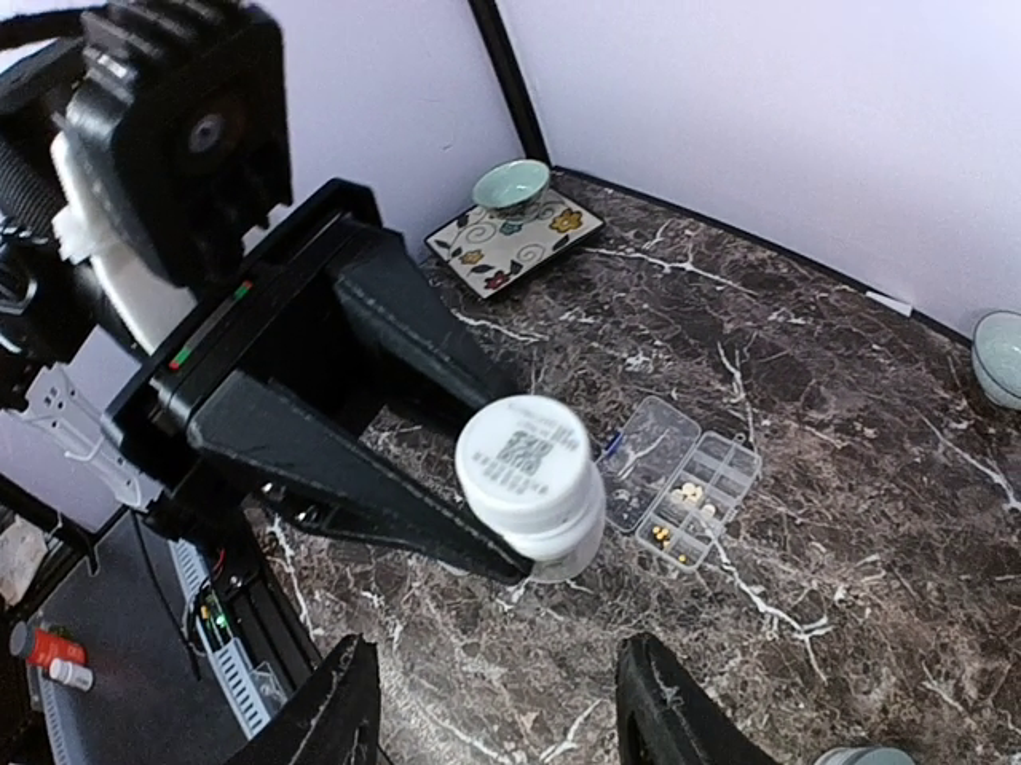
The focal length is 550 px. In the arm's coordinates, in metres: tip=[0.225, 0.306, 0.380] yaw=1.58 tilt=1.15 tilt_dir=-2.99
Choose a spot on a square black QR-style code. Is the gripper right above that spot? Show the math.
Square black QR-style code: pixel (522, 453)
Going straight down, the gripper lands at: (637, 730)
Error right in the image ~ 0.010 m (measured parallel to the ground, though from here the point appears left of the landing spot)
Error up in the image ~ 0.035 m
Image right, in the arm's axes = (cos(yaw), sin(yaw)) = (cos(1.58), sin(1.58)) = (-0.009, 1.000)
Image up, in the arm's axes = (-sin(yaw), cos(yaw)) = (-1.000, -0.009)
Move = error right * image right + error up * image up = 0.010 * (-0.009, 1.000) + 0.035 * (-1.000, -0.009) = (-0.035, 0.010) m
Goal = tip + move = (0.225, 0.306) + (-0.035, 0.010) = (0.190, 0.316) m
Distance to move = sqrt((-0.035)**2 + 0.010**2) = 0.036 m
Lined up (within 0.02 m)? 0.036 >= 0.02, so no
